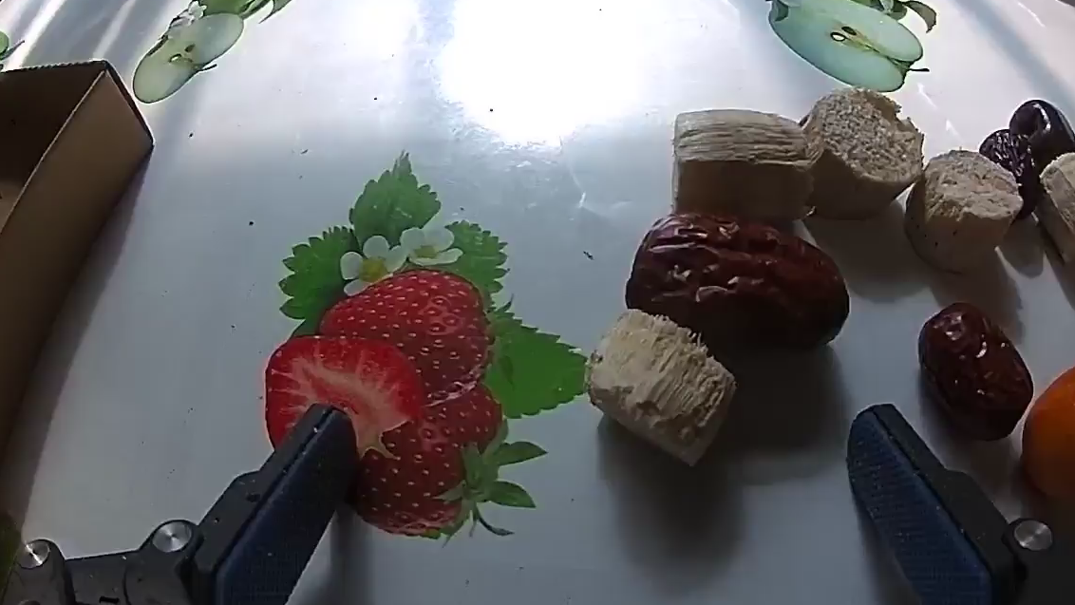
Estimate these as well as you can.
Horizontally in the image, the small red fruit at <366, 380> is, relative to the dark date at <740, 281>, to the left.
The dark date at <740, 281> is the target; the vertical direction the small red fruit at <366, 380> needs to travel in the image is up.
